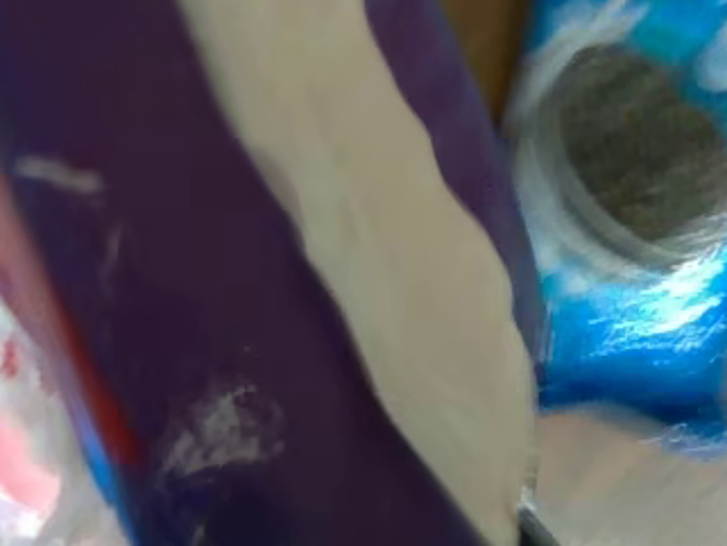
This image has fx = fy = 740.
Prompt: How far does the camera sit from the spot at <648, 350>?
A) 4 inches B) 3 inches C) 6 inches D) 2 inches
Response: C)

Prompt: Say the depth of the spot at <542, 245>.
A) 10 inches B) 16 inches C) 7 inches D) 4 inches
Response: C)

Prompt: Depth estimate for the spot at <642, 75>, please.
A) 2 inches B) 6 inches C) 3 inches
Response: B)

Prompt: Is the spot at <558, 495> further back in the scene than the spot at <696, 216>?
A) No B) Yes
Response: B)

Prompt: The spot at <528, 48>: less than 4 inches from camera?
A) No B) Yes
Response: A)

Prompt: What depth would a depth sensor at the camera report for the spot at <678, 50>?
A) 2 inches B) 6 inches C) 4 inches
Response: B)

